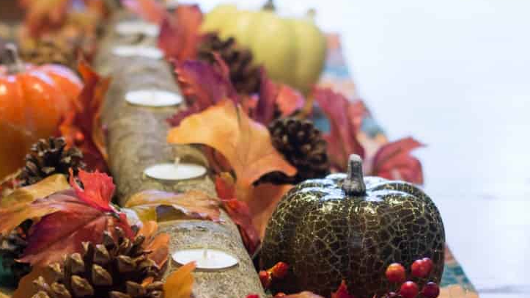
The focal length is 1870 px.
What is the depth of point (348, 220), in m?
1.028
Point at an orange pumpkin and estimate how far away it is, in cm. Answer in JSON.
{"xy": [2, 115], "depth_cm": 124.1}
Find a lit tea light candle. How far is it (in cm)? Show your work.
Position in the image: (175, 171)
Endpoints: (144, 171), (206, 170)
Apparent size = √((206 - 144)² + (171 - 170)²) = 62 px
Physical size ≈ 3.7 cm
Distance = focal length × physical size / apparent size = 1870 × 3.7 / 62 = 111.6 cm
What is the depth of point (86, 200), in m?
1.022
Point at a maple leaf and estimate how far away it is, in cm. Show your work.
Position in the image: (234, 144)
Endpoints: (190, 117), (293, 174)
Apparent size = √((293 - 190)² + (174 - 117)²) = 118 px
Physical size ≈ 7.2 cm
Distance = focal length × physical size / apparent size = 1870 × 7.2 / 118 = 114.1 cm
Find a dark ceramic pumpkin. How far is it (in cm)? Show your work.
Position in the image: (353, 237)
Endpoints: (265, 233), (443, 238)
Apparent size = √((443 - 265)² + (238 - 233)²) = 178 px
Physical size ≈ 9.9 cm
Distance = focal length × physical size / apparent size = 1870 × 9.9 / 178 = 104.0 cm
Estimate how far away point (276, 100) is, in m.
1.280
